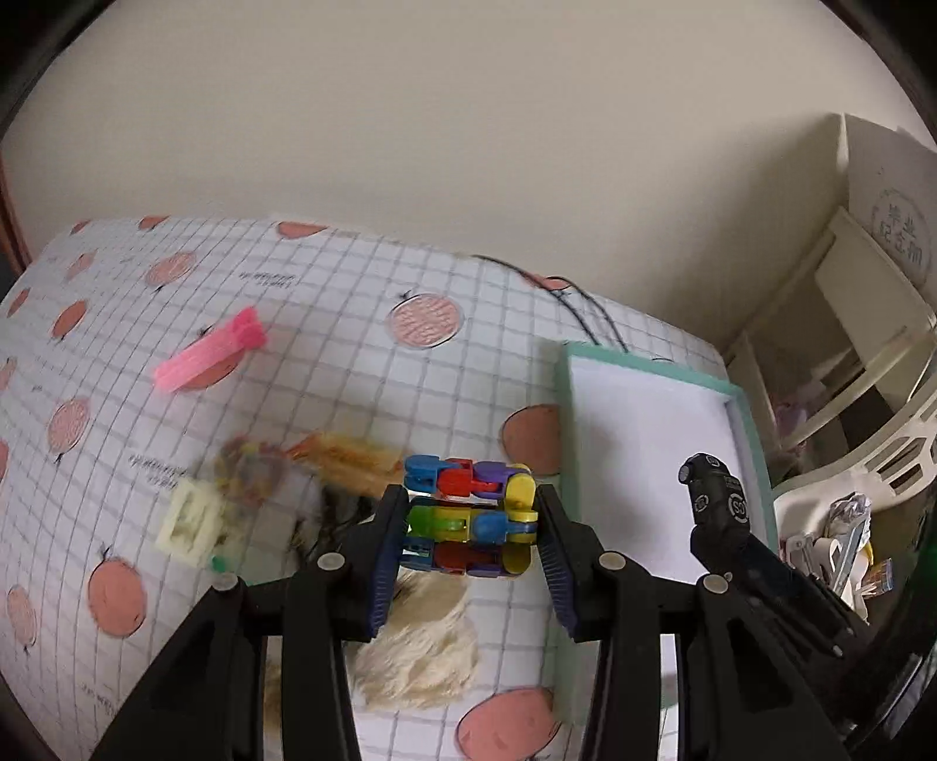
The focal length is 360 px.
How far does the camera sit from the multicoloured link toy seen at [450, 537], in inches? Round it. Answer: 4 in.
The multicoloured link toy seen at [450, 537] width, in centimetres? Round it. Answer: 4 cm.
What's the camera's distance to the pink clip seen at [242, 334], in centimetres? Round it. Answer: 24 cm.
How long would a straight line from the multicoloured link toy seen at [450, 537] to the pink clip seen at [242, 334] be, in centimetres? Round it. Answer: 25 cm.
